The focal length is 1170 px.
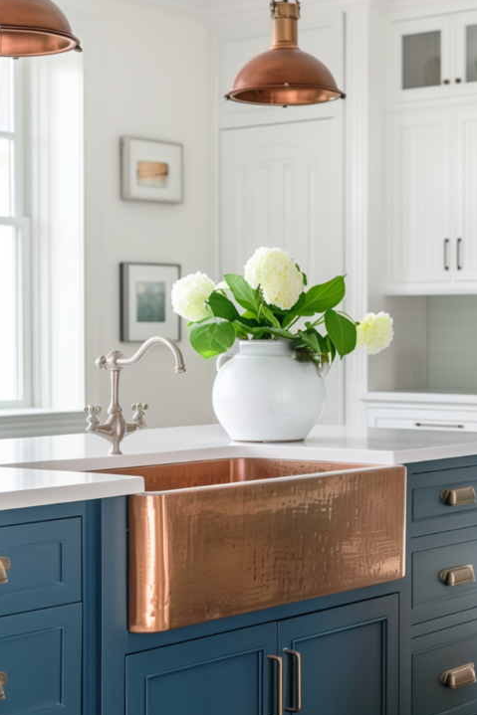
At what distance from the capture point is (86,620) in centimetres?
216

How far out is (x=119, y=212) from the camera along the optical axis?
568 cm

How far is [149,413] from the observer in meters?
5.79

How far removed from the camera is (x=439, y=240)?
5.58 meters

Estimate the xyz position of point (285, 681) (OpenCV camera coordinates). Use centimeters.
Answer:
(10, 71, 254)

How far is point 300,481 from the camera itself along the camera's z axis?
2531 millimetres

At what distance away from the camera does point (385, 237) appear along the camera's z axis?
5.75 meters

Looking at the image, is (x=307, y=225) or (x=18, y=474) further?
(x=307, y=225)

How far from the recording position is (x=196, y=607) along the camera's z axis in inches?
90.3

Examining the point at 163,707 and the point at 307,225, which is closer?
the point at 163,707

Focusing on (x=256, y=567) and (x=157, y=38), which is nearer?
(x=256, y=567)

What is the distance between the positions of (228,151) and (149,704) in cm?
422

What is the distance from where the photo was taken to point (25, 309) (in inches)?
218

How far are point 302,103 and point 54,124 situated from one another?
8.05 ft

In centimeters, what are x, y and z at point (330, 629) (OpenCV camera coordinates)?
(21, 63, 267)

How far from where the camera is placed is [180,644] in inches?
91.4

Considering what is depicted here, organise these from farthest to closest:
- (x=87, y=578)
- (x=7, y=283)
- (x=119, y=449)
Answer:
(x=7, y=283) → (x=119, y=449) → (x=87, y=578)

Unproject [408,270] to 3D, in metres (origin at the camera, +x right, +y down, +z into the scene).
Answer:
(0.82, -0.42, 5.68)

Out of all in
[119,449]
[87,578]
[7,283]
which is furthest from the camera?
[7,283]

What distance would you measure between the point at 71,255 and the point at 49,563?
11.6ft

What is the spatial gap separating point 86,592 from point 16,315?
3500 millimetres

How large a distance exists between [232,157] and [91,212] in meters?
0.94

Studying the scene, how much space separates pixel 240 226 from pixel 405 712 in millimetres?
3564
